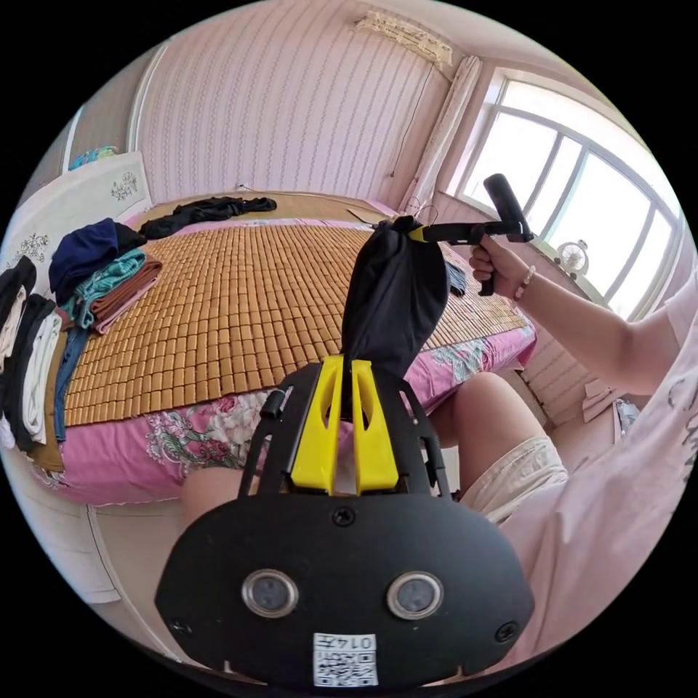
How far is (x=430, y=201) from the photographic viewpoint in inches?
78.23

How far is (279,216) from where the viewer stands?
1.056 metres

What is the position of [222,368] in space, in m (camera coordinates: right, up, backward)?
(-0.274, -0.027, -0.384)

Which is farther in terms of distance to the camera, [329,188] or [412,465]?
[329,188]

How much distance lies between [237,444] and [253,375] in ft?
0.472

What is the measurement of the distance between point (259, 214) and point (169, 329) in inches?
40.82

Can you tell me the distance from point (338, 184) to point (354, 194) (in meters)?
0.244

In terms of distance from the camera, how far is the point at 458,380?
1.905 ft

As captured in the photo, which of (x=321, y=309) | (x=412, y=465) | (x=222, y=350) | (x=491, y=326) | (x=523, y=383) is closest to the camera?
(x=412, y=465)

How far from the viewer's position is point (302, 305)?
1.881 feet

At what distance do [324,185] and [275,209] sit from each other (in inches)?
42.44

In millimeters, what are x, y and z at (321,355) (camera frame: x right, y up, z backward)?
(-71, 2, -479)

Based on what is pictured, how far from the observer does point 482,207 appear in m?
1.635

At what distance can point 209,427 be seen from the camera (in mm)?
311

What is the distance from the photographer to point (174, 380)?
335mm

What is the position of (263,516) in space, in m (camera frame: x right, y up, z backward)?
(-0.025, -0.045, -0.044)

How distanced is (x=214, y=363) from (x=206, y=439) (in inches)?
6.40

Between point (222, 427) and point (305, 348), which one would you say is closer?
point (222, 427)

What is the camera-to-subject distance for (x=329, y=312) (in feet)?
1.908

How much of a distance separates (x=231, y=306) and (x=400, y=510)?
1.941ft

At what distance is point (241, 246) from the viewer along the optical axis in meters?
0.721

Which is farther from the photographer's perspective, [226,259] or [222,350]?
[226,259]

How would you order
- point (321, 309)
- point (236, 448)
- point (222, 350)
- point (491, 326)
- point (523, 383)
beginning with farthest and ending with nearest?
point (523, 383)
point (491, 326)
point (321, 309)
point (222, 350)
point (236, 448)
